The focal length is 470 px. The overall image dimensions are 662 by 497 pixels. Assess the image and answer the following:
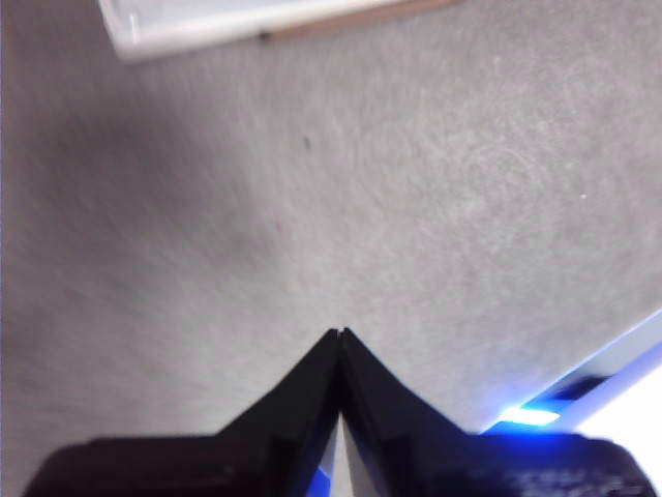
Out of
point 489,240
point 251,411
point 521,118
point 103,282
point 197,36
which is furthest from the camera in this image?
point 521,118

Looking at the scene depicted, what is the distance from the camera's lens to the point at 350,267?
0.823 ft

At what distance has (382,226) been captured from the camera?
26.1cm

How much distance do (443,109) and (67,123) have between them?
0.203 metres

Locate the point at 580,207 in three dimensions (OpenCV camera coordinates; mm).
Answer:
(157, -27, 306)

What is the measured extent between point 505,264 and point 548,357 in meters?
0.061

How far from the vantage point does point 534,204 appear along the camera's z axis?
0.295m

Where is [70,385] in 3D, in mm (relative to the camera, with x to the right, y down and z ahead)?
(-114, 58, 202)

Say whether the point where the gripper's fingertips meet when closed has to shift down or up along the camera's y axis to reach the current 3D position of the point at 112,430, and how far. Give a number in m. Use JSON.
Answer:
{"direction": "down", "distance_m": 0.049}

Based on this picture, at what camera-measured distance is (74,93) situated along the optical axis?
223mm

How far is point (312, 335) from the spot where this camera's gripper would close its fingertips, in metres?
0.117

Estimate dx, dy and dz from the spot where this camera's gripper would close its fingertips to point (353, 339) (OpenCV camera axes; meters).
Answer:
(0.003, -0.006, 0.000)

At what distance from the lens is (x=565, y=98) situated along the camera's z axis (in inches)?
12.52

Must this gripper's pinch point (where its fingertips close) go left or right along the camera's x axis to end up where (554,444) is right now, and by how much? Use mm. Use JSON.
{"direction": "right", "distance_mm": 24}

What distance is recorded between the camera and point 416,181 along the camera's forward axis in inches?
10.72

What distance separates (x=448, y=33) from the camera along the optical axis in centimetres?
29.7

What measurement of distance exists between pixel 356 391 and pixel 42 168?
0.631 ft

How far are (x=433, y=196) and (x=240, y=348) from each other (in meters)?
0.138

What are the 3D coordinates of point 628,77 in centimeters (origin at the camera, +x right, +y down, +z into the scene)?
(20.9, -12.4, 34.0)

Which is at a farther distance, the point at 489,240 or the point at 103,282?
the point at 489,240

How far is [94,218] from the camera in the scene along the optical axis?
21.6 centimetres

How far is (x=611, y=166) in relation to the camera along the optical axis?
32.1 centimetres

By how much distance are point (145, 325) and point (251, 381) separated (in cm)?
5.6

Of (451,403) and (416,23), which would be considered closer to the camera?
(451,403)

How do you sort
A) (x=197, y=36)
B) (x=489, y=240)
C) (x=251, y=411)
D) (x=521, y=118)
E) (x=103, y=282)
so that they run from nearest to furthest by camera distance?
(x=251, y=411), (x=103, y=282), (x=197, y=36), (x=489, y=240), (x=521, y=118)

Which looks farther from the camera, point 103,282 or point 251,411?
point 103,282

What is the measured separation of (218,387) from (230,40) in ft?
0.587
